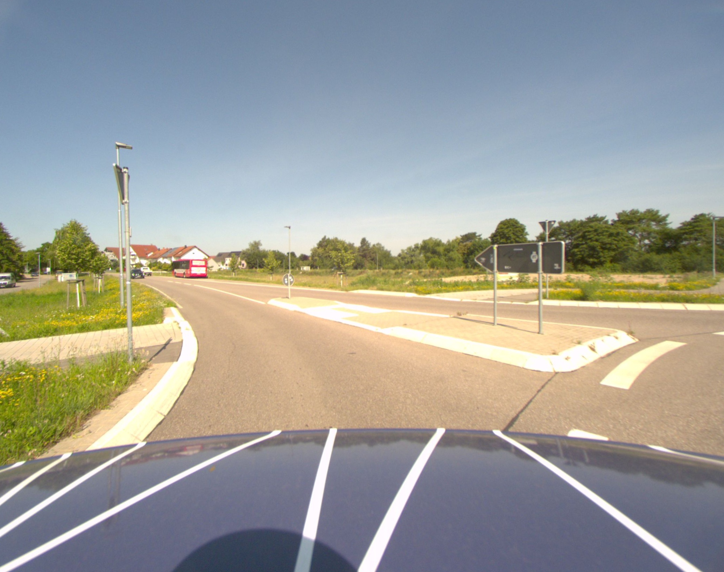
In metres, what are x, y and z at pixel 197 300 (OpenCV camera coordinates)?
(-9.53, 0.84, 17.53)

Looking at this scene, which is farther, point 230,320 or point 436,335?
point 230,320

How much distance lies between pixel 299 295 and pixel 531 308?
1169 centimetres

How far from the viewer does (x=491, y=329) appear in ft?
27.6

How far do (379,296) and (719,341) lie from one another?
39.5 feet

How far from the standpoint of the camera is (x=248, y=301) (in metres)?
16.5

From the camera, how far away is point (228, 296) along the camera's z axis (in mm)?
19113

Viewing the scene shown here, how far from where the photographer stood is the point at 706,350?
22.9ft

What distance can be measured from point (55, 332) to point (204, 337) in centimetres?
405

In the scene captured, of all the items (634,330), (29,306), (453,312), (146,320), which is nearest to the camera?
(634,330)

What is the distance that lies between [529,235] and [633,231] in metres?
18.3

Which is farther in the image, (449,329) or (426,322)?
(426,322)

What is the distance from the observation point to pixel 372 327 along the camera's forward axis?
942 centimetres

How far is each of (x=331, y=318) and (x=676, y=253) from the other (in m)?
82.9

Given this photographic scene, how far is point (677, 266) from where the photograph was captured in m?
55.1

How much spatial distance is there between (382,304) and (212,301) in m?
9.23

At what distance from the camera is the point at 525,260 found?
6.68 meters

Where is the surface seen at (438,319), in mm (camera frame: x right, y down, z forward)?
(2449, 1090, 10970)

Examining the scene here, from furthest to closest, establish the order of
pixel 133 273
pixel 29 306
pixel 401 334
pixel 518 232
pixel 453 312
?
1. pixel 518 232
2. pixel 133 273
3. pixel 29 306
4. pixel 453 312
5. pixel 401 334

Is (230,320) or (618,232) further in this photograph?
(618,232)

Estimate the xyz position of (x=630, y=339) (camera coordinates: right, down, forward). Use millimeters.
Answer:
(6099, 1199, 8027)

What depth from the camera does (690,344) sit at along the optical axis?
7440 mm

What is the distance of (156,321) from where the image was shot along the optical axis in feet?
31.9
